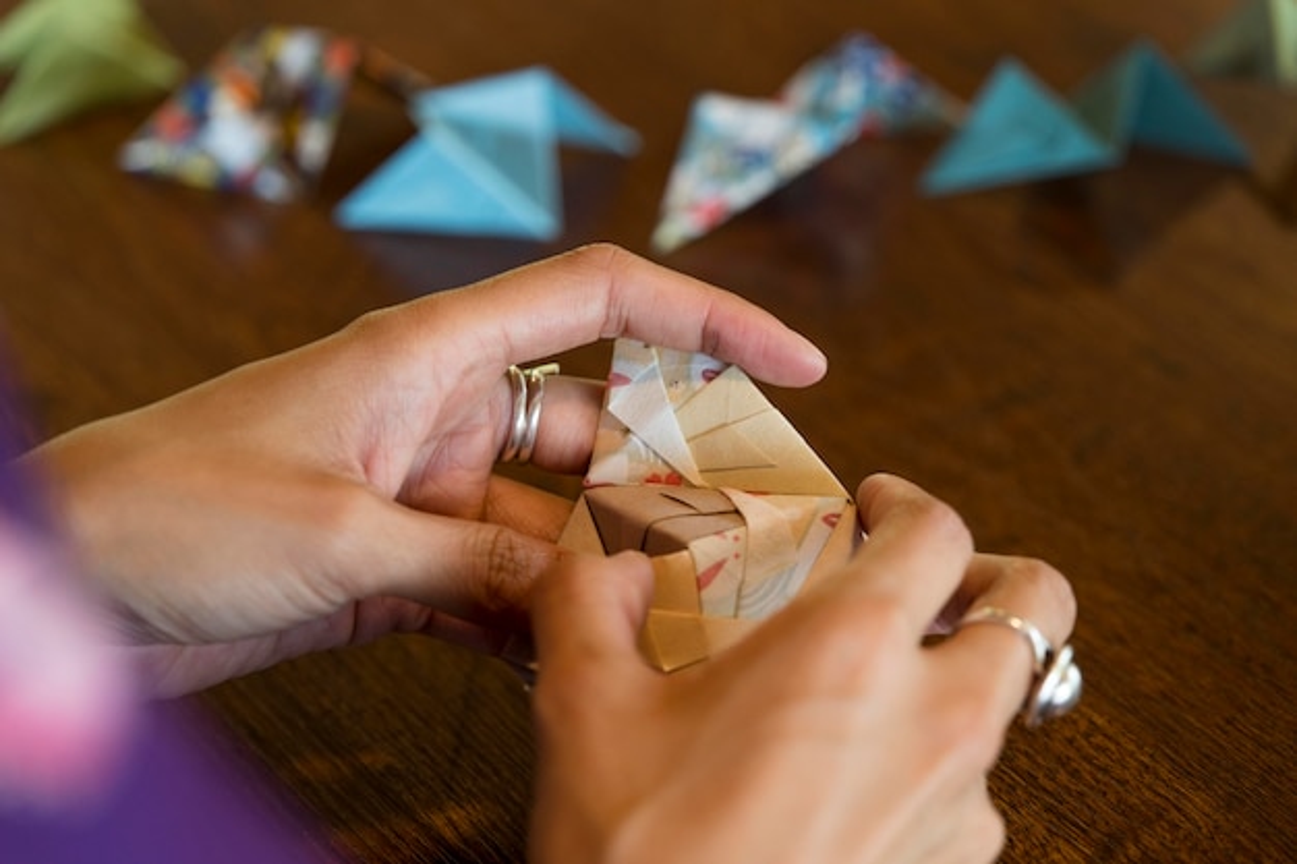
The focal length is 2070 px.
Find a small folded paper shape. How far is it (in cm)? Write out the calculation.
Location: (705, 498)
Edges: (630, 340), (759, 618)
Size in the image = sqrt((759 - 630)^2 + (618 - 340)^2) = 306 px
Physical size: about 6.1 cm
Distance from the camera = focal length * physical size / size in the image = 2070 * 6.1 / 306 = 41.3 cm
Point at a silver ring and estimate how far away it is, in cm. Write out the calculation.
Location: (1045, 668)
Edges: (991, 606), (1070, 709)
Size in the image = sqrt((1070 - 991)^2 + (709 - 606)^2) = 130 px
Physical size: about 2.3 cm
Distance from the camera = focal length * physical size / size in the image = 2070 * 2.3 / 130 = 36.6 cm
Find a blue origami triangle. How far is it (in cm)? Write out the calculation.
Location: (483, 160)
Edges: (336, 218), (599, 112)
Size in the image = sqrt((599 - 336)^2 + (218 - 112)^2) = 284 px
Physical size: about 7.8 cm
Distance from the camera = focal length * physical size / size in the image = 2070 * 7.8 / 284 = 56.9 cm
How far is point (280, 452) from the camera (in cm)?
39.1
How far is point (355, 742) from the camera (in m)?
0.42
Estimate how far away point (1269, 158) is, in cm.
58.4
